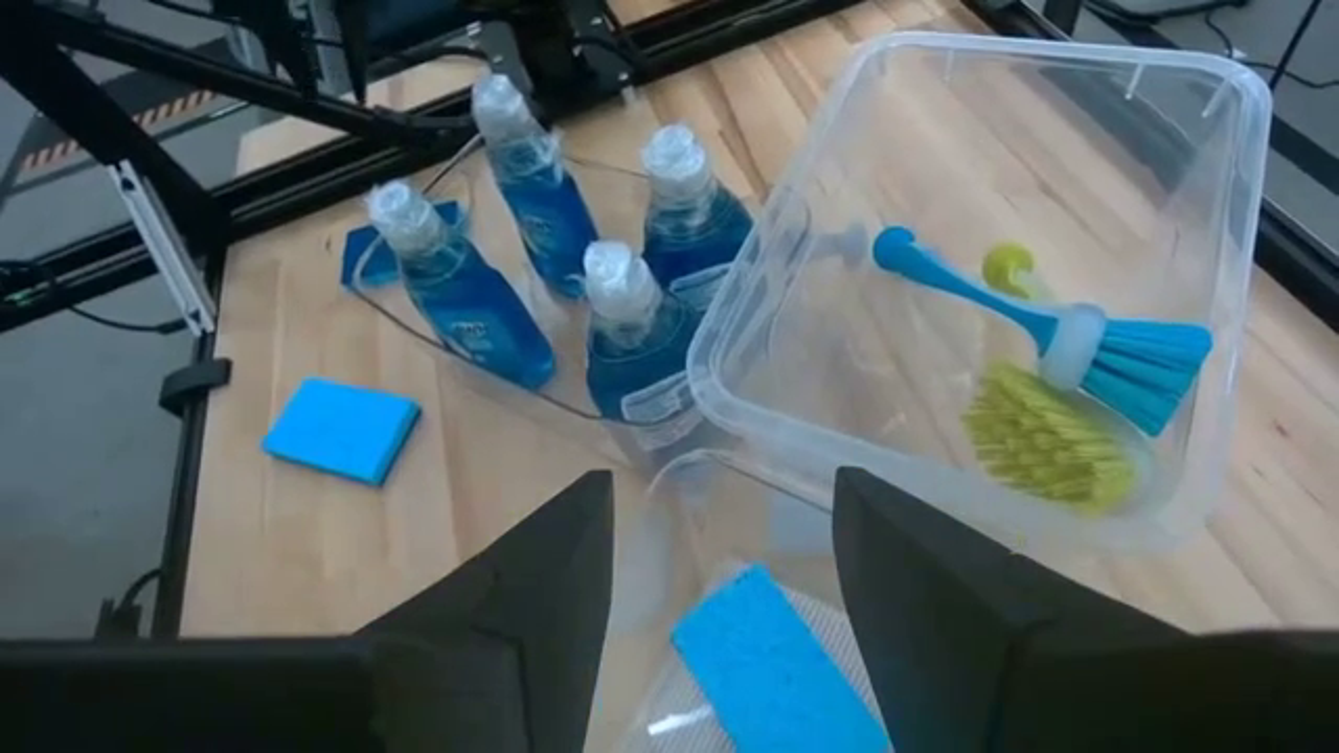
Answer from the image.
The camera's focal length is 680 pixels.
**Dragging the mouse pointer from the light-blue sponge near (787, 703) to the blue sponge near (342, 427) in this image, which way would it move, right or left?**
Left

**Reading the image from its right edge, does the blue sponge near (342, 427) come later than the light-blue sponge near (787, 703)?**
Yes

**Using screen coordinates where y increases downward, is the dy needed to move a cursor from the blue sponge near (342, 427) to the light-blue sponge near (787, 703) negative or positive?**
Positive

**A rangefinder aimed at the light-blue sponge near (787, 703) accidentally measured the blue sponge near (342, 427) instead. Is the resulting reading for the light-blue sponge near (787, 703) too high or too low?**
Too high

